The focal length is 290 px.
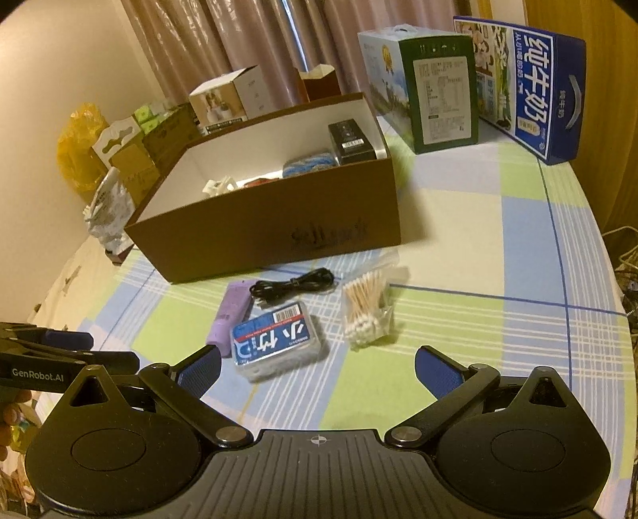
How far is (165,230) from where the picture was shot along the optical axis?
1.076 feet

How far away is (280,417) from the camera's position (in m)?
0.252

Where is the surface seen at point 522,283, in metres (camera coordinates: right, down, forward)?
(0.216, 0.008, 0.261)

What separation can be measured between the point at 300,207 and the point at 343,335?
0.138 metres

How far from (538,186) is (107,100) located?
1.860 m

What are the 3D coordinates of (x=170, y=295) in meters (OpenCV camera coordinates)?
(-0.219, 0.029, 0.401)

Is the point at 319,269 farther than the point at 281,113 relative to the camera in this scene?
No

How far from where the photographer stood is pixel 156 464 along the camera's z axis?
42mm

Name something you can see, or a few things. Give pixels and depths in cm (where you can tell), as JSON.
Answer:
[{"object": "brown box", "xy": [271, 236], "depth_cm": 33.7}, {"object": "purple tube", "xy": [229, 317], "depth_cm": 31.3}, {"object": "clear case", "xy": [277, 345]}, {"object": "cable", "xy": [295, 286]}]

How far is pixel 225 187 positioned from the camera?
0.481 m

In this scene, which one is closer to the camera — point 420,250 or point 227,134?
point 420,250

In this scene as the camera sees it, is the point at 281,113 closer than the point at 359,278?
No

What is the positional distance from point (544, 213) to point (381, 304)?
26.6cm

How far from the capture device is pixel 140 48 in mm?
1102

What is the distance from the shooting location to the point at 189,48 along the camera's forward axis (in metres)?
1.061

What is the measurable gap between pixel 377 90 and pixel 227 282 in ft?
1.576

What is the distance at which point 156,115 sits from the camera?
113.3cm

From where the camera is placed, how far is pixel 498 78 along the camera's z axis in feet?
1.208
